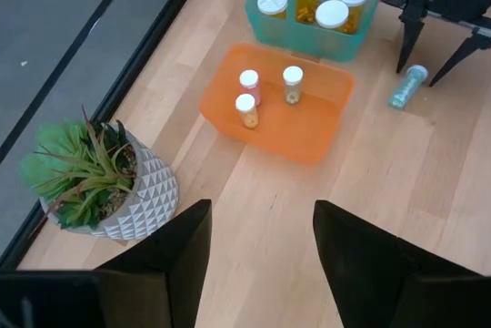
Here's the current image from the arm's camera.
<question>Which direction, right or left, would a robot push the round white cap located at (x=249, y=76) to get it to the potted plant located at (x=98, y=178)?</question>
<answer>Left</answer>
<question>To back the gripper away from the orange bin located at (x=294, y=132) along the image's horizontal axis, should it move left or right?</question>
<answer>Left</answer>
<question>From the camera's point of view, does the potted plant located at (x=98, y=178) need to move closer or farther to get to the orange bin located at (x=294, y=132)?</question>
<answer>Farther</answer>
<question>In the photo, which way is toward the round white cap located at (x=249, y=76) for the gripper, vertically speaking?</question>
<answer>Up</answer>
